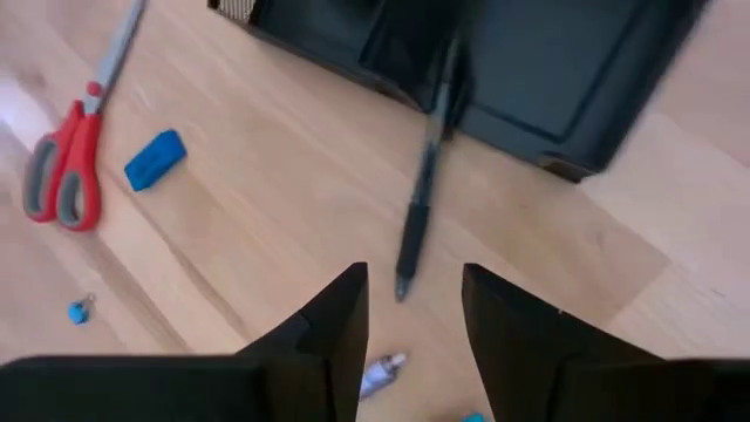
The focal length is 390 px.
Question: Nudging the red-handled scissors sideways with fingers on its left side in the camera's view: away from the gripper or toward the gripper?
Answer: toward the gripper

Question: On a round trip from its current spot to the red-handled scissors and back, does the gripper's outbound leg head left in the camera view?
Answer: yes

